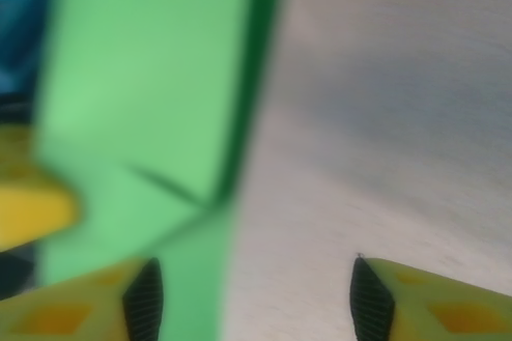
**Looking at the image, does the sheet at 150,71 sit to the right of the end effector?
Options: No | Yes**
No

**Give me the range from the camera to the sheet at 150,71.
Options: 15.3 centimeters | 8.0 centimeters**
15.3 centimeters

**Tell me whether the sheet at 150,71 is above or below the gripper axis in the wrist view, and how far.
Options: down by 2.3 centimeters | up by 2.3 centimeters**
up by 2.3 centimeters

